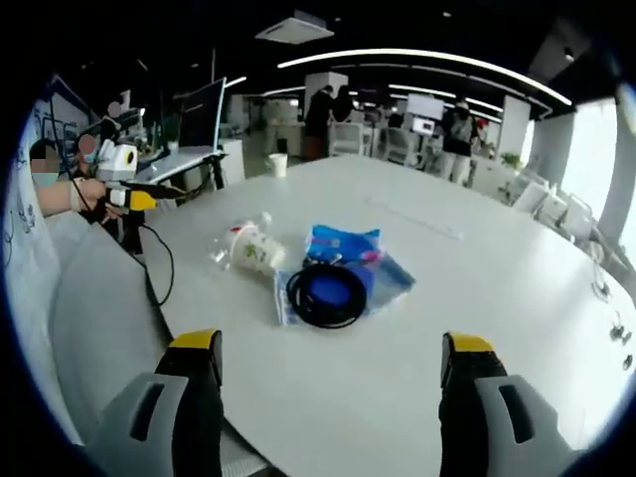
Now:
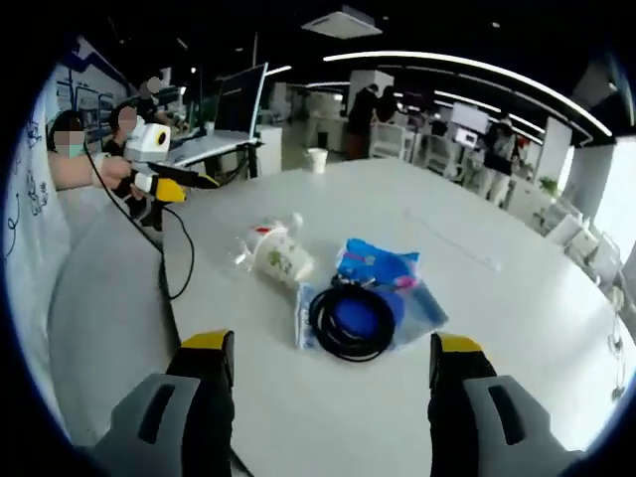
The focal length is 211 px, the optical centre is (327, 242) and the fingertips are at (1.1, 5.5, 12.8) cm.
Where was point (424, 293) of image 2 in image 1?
[391, 264]
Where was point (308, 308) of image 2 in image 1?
[285, 289]
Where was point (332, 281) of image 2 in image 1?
[303, 264]
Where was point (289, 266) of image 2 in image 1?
[264, 255]
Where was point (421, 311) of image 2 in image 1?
[390, 279]
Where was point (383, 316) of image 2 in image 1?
[355, 287]
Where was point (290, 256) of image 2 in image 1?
[263, 246]
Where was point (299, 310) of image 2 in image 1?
[278, 291]
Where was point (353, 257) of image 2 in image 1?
[320, 242]
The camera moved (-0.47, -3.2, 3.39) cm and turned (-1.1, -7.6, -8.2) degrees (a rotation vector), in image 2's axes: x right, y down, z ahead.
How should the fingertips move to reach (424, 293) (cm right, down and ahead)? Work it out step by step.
Match in image 1: (391, 264)
Lens distortion: too large to triangulate
Depth ≈ 29.9 cm
Right of the camera ≈ 15.2 cm
Down from the camera ≈ 8.0 cm
Offset = (right, down, depth) - fingertips = (15.2, 8.0, 29.9) - (1.1, 5.5, 12.8) = (14.1, 2.5, 17.1) cm
Would the fingertips close on that exact spot? no
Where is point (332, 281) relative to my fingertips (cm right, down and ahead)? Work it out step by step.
Match in image 1: (303, 264)
Lens distortion: small
Without the rotation = (303, 264) rotated by (1.1, 7.6, 8.2) degrees = (328, 258)
Shift in y = 258 - 281 = -23 px
Pixels from centre = 258 - 242 = 16 px
Depth = (focal length · move down - pixels from centre · move ahead) / shift = (211 · (-3.2) - 16 · 3.39) / (-23) = (-675.2 - 54.24) / (-23) = -729.44 / (-23) = 31.7 cm
Right of the camera = (x - centre x) · depth / focal length = (332 - 327) · 31.7 / 211 = 0.8 cm
Down from the camera = (y - centre y) · depth / focal length = (281 - 242) · 31.7 / 211 = 5.9 cm
Offset = (right, down, depth) - fingertips = (0.8, 5.9, 31.7) - (1.1, 5.5, 12.8) = (-0.3, 0.4, 18.9) cm
Would the fingertips close on that exact spot? no
